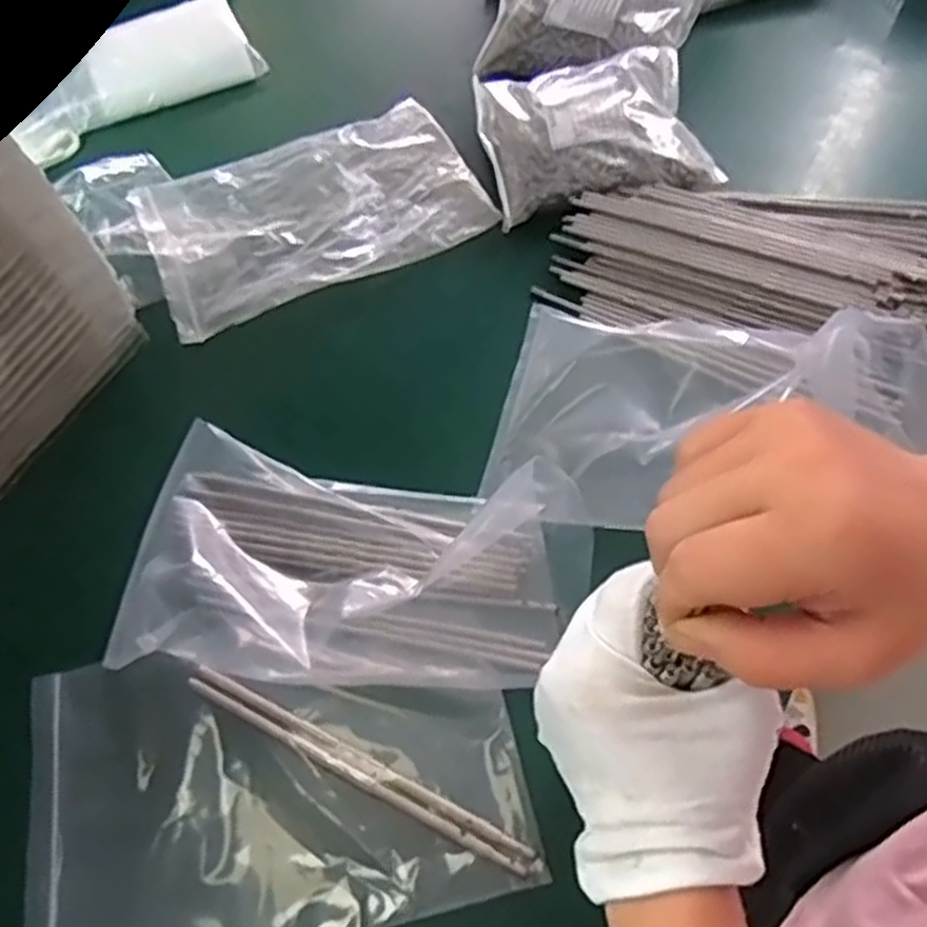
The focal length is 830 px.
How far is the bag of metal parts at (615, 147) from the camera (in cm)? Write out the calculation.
Endpoints: (502, 226), (727, 178)
Physical size ≈ 21.0 cm
Size in the image = √((727 - 502)² + (226 - 178)²) = 230 px
Distance from the camera = focal length × physical size / size in the image = 830 × 21.0 / 230 = 75.8 cm
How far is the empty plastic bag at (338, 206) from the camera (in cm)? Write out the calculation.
Endpoints: (158, 276), (464, 160)
Physical size ≈ 29.5 cm
Size in the image = √((464 - 158)² + (276 - 160)²) = 327 px
Distance from the camera = focal length × physical size / size in the image = 830 × 29.5 / 327 = 74.9 cm
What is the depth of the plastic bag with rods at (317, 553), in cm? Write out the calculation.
Endpoints: (138, 547), (578, 602)
Physical size ≈ 30.6 cm
Size in the image = √((578 - 138)² + (602 - 547)²) = 443 px
Distance from the camera = focal length × physical size / size in the image = 830 × 30.6 / 443 = 57.3 cm
